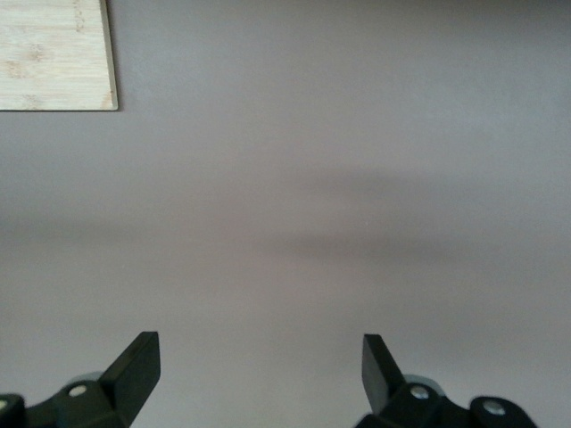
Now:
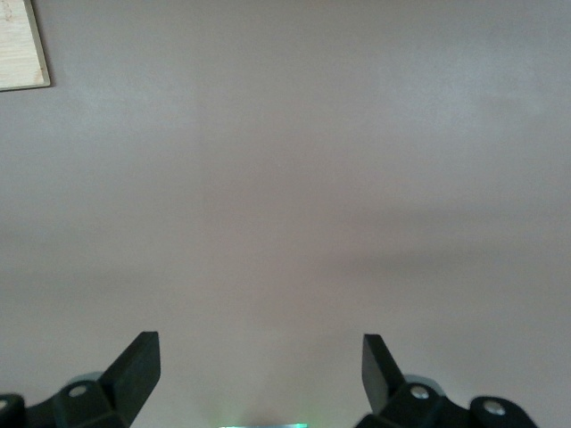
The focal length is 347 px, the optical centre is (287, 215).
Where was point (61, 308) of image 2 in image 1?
[104, 352]
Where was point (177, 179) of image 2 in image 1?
[251, 227]
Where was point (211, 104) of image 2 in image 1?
[302, 148]
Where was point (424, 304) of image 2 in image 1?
[494, 372]
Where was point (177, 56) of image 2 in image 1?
[271, 90]
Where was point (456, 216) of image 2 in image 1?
[545, 287]
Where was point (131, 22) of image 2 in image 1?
[222, 45]
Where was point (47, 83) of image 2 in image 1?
[115, 107]
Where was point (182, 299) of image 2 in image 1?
[239, 351]
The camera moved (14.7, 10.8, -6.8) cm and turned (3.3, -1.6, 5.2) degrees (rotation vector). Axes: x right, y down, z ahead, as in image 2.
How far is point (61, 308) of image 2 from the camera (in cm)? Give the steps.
Match in image 1: (104, 352)
Lens distortion: small
With the camera's turn undone = (104, 352) rotated by (-3.3, 1.6, -5.2) degrees = (126, 390)
Shift in y = 390 − 308 = 82 px
Pixels from centre = 390 − 215 = 175 px
Depth = (focal length × move down − pixels from centre × move ahead) ÷ shift = (347 × 10.8 − 175 × (-6.8)) ÷ 82 = (3747.6 − (-1190)) ÷ 82 = 4937.6 ÷ 82 = 60.2 cm
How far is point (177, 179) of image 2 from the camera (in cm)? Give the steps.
Match in image 1: (251, 227)
Lens distortion: small
With the camera's turn undone = (251, 227) rotated by (-3.3, 1.6, -5.2) degrees = (263, 250)
Shift in x = 263 − 177 = 86 px
Pixels from centre = 263 − 287 = -24 px
Depth = (focal length × move right − pixels from centre × move ahead) ÷ shift = (347 × 14.7 − (-24) × (-6.8)) ÷ 86 = (5100.9 − 163.2) ÷ 86 = 4937.7 ÷ 86 = 57.4 cm
